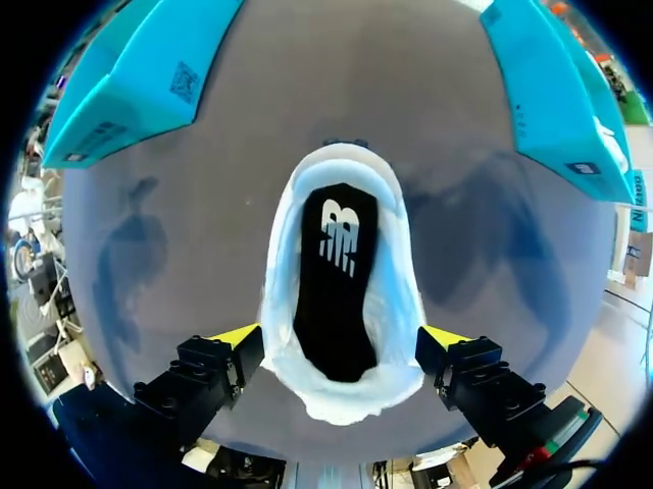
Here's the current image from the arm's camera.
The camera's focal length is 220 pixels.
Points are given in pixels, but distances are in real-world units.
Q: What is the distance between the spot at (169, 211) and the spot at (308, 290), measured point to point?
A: 198 millimetres
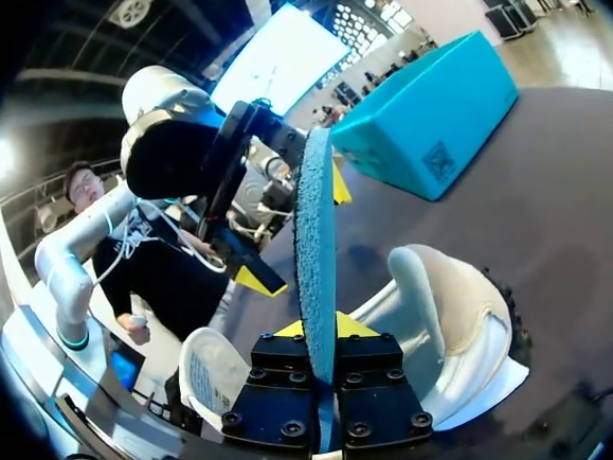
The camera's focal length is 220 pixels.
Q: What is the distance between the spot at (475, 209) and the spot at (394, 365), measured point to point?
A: 213 millimetres
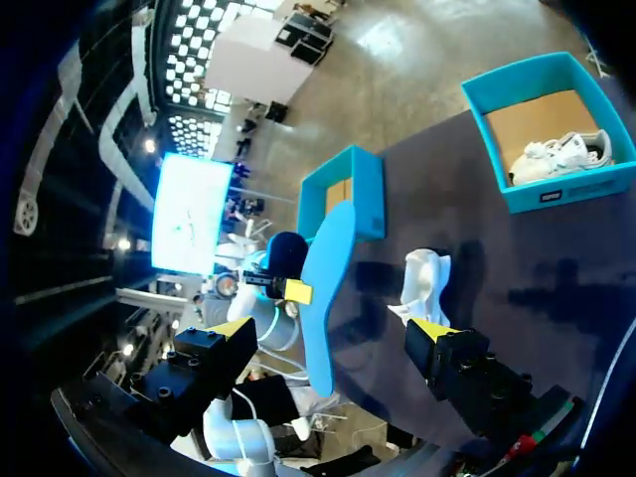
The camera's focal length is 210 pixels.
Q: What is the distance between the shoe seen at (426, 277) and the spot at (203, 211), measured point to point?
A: 1740 millimetres
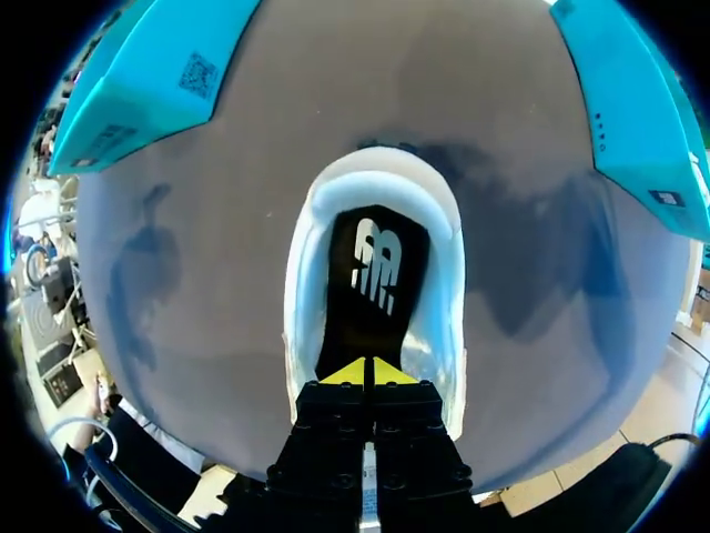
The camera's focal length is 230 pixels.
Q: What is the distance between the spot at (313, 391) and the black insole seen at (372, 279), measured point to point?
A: 79 millimetres
